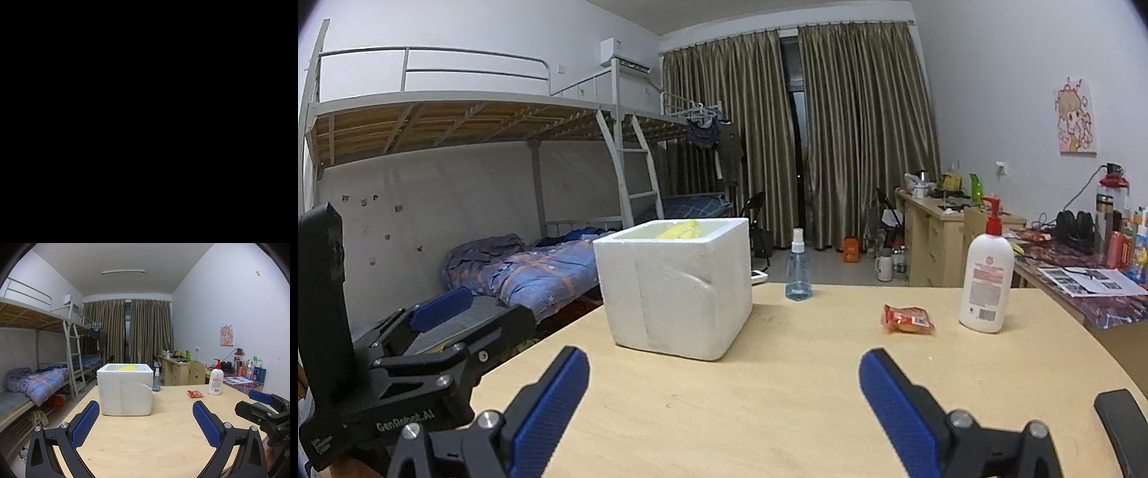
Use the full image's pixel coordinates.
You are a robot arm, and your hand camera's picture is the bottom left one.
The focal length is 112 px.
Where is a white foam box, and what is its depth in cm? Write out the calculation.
Location: (125, 391)
Edges: (98, 390), (152, 390)
Apparent size = 152 - 98 = 54 px
Real size ≈ 17.2 cm
Distance from the camera = focal length * real size / apparent size = 112 * 17.2 / 54 = 35.7 cm
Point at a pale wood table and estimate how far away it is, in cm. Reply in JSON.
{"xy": [145, 432], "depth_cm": 28.0}
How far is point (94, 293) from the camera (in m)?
3.18
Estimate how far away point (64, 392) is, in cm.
178.0
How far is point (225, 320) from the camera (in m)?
1.23
